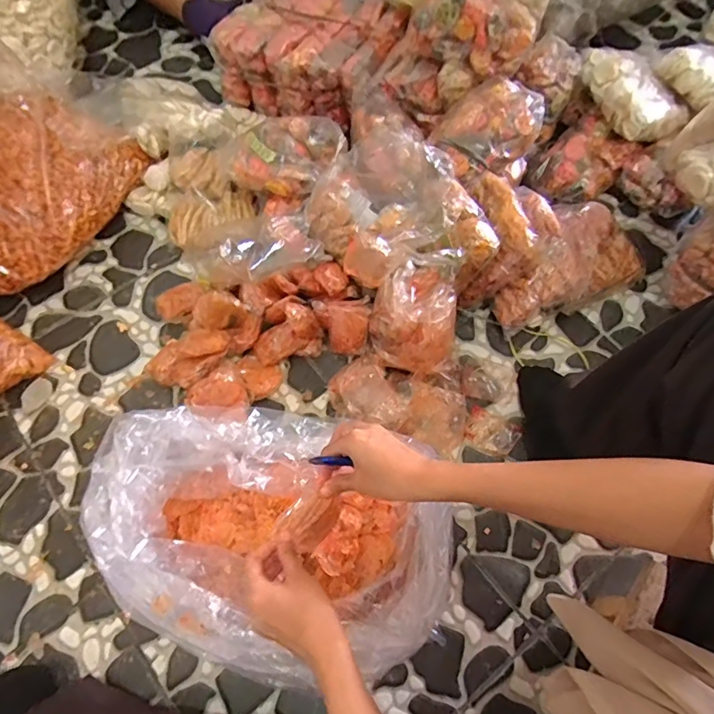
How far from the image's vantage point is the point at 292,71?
0.865 meters

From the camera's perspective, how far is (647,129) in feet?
2.593

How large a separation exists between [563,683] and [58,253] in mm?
866

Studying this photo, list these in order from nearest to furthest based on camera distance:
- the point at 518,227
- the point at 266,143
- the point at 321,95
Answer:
the point at 518,227 → the point at 266,143 → the point at 321,95

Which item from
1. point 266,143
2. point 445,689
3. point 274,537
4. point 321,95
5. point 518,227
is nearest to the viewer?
point 274,537

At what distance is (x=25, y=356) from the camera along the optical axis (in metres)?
0.772

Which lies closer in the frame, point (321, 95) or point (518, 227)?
point (518, 227)

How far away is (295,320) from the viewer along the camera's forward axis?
726 mm

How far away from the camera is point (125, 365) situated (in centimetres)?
79.5

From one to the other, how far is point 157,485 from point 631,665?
1.696 feet

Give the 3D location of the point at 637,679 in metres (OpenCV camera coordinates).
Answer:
(0.204, 0.234, 0.337)

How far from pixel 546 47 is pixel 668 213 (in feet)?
1.081

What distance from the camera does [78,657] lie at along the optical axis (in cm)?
61.7

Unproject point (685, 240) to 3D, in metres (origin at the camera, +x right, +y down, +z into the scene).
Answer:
(0.458, -0.160, 0.691)

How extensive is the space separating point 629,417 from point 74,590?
0.696 meters

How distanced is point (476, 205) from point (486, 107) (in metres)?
0.159

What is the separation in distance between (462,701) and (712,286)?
635 millimetres

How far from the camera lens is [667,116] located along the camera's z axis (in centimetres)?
80.3

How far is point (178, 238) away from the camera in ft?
2.842

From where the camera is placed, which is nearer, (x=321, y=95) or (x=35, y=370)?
(x=35, y=370)

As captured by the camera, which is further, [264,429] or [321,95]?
[321,95]

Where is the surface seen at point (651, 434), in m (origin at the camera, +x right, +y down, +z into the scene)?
(0.262, 0.070, 0.430)

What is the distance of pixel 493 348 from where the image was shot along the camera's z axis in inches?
30.37
